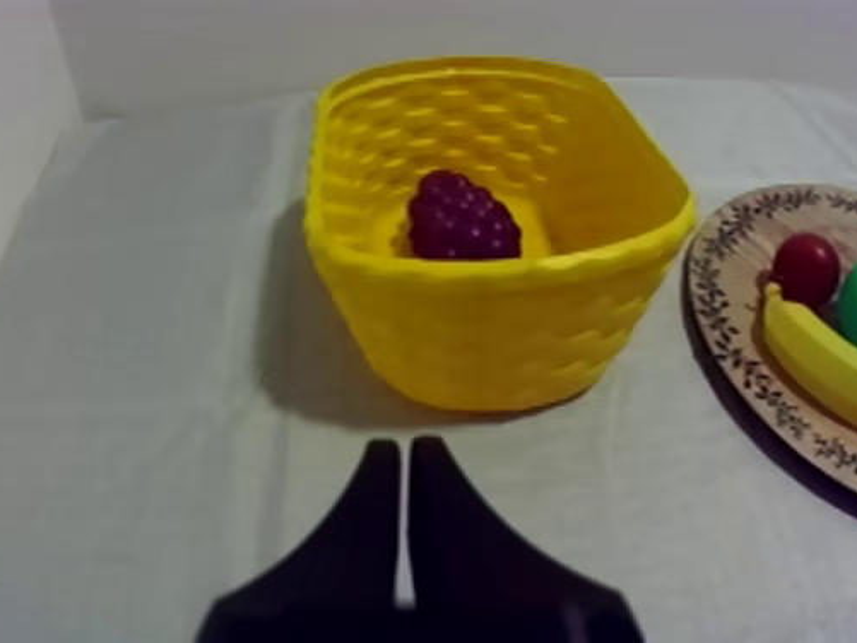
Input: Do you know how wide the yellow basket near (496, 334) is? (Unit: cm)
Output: 17.5 cm or so.
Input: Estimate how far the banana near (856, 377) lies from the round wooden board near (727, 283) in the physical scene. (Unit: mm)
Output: Straight line: 121 mm.
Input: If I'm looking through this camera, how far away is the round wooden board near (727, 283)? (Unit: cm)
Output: Somewhere near 40.0 cm.
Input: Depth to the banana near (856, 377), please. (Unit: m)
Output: 0.298 m.
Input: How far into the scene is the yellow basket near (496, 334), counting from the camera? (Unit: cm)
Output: It's about 29.3 cm away.
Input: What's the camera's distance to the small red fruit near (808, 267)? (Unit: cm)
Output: I'd say 36.1 cm.
